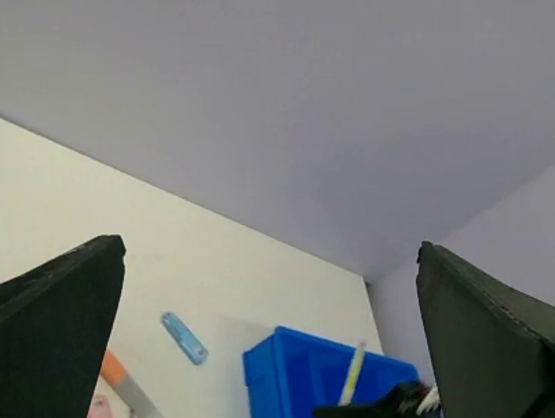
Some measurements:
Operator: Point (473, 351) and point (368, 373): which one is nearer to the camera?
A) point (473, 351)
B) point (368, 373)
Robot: A)
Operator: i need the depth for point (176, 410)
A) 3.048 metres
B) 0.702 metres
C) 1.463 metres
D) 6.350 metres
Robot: B)
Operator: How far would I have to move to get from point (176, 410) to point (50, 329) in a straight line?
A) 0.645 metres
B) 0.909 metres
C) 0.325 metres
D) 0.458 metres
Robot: A)
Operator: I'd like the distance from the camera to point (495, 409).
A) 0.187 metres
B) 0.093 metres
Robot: B)
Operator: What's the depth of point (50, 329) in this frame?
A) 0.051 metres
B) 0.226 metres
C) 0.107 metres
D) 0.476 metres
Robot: C)
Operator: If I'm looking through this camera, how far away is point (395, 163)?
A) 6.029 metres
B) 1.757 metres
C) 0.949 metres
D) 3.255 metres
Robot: C)
